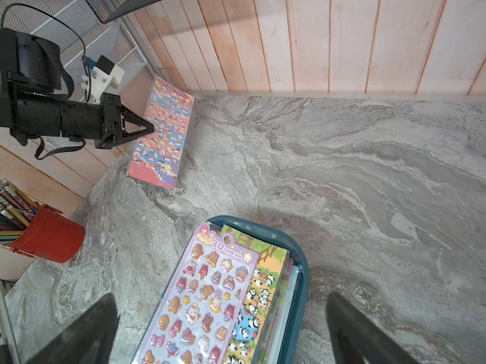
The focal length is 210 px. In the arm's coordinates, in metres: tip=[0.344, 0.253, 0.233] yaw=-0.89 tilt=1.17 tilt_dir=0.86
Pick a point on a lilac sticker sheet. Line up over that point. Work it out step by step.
Lilac sticker sheet: at (183, 344)
Where the gripper would land: (289, 339)
Offset right in the picture ≈ -0.118 m
Offset up in the picture ≈ -0.002 m
Picture right, in the arm's axes = (cos(yaw), sin(yaw)) = (cos(-0.89), sin(-0.89)) = (0.629, -0.777)
Picture up, in the arm's axes = (-sin(yaw), cos(yaw)) = (0.777, 0.629)
Move = offset right × picture right + offset up × picture up = -0.118 × (0.629, -0.777) + (-0.002) × (0.777, 0.629) = (-0.076, 0.090) m
Goal = tip + move = (0.344, 0.253) + (-0.076, 0.090) = (0.268, 0.343) m
Length of the move = √((-0.076)² + 0.090²) = 0.118 m
Lined up already (within 0.02 m)? 0.118 ≥ 0.02, so no
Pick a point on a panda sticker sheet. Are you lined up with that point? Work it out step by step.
Panda sticker sheet: at (273, 256)
Where the gripper would land: (289, 339)
Offset right in the picture ≈ -0.003 m
Offset up in the picture ≈ 0.081 m
Picture right, in the arm's axes = (cos(yaw), sin(yaw)) = (cos(-0.89), sin(-0.89)) = (0.629, -0.777)
Picture up, in the arm's axes = (-sin(yaw), cos(yaw)) = (0.777, 0.629)
Move = offset right × picture right + offset up × picture up = -0.003 × (0.629, -0.777) + 0.081 × (0.777, 0.629) = (0.061, 0.053) m
Goal = tip + move = (0.344, 0.253) + (0.061, 0.053) = (0.405, 0.306) m
Length of the move = √(0.061² + 0.053²) = 0.081 m
Lined up (within 0.02 m)? 0.081 ≥ 0.02, so no
